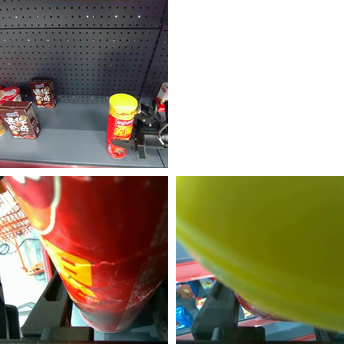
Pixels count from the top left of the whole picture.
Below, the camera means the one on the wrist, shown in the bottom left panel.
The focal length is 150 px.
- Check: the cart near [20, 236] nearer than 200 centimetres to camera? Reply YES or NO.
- YES.
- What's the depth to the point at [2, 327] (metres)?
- The camera is separated from the point at [2, 327] by 0.33 metres.
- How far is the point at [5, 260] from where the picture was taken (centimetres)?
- The camera sees the point at [5, 260] at a depth of 150 centimetres.
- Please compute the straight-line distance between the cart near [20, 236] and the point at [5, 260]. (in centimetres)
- From the cart near [20, 236] to the point at [5, 260] it is 26 centimetres.
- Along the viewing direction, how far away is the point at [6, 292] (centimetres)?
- The z-distance from the camera to the point at [6, 292] is 132 centimetres.
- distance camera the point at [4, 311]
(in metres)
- The point at [4, 311] sits 0.37 metres from the camera.
